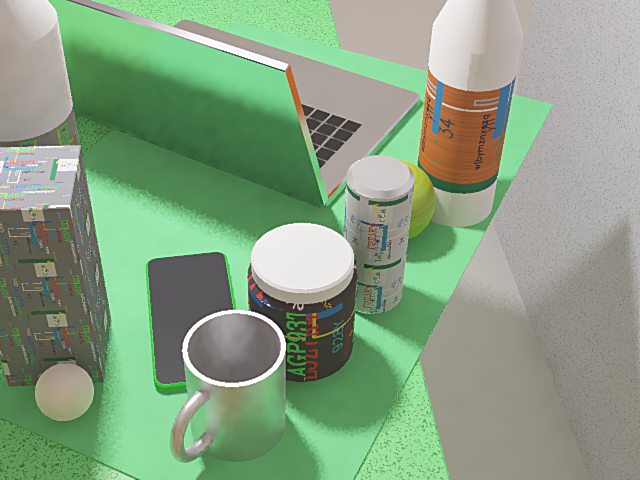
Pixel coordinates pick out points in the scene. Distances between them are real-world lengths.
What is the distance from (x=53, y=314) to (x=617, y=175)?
0.812 meters

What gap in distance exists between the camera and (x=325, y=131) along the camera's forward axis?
3.276 feet

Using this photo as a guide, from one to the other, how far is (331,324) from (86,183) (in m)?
0.209

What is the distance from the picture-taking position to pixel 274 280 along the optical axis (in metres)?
0.703

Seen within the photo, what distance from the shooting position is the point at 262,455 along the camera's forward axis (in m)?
0.711

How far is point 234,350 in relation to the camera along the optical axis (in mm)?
728

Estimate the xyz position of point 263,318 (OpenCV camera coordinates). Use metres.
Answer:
(-0.041, 0.057, 0.698)

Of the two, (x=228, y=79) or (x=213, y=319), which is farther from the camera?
(x=228, y=79)

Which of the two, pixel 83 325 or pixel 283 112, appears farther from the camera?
pixel 283 112

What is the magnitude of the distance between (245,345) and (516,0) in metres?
2.012

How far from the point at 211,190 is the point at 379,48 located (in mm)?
1462

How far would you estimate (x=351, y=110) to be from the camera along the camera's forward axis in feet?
3.380

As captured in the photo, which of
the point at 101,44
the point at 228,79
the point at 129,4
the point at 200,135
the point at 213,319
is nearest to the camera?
the point at 213,319

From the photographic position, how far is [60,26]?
2.870ft

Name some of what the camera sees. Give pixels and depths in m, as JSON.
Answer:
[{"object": "jar", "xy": [306, 296], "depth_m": 0.699}, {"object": "phone", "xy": [181, 306], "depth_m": 0.812}]

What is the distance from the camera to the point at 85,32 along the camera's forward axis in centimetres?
86.0

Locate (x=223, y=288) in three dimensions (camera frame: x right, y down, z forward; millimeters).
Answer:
(-83, 42, 829)

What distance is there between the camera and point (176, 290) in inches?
32.52
